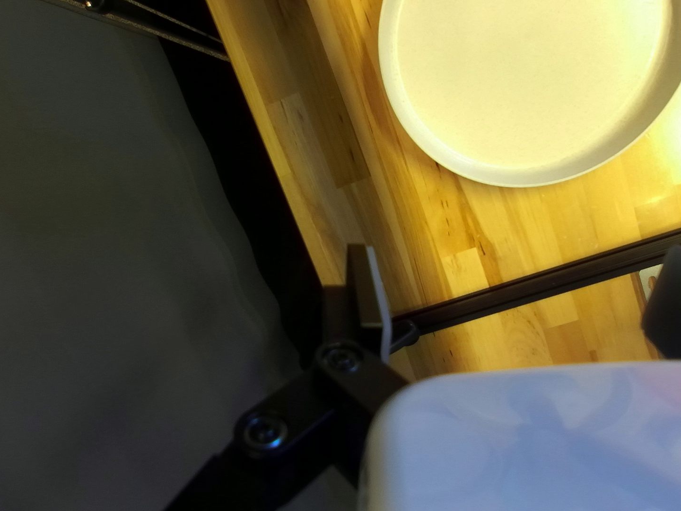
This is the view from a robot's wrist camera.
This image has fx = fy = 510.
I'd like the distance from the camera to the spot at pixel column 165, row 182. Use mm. 531 mm
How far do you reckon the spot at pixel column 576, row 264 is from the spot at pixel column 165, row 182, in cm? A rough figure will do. 42 cm
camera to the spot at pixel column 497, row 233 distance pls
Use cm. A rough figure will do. 49 cm
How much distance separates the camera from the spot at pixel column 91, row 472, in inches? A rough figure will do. 14 in
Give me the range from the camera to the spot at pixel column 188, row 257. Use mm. 529 mm
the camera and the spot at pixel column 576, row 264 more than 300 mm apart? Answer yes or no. Yes
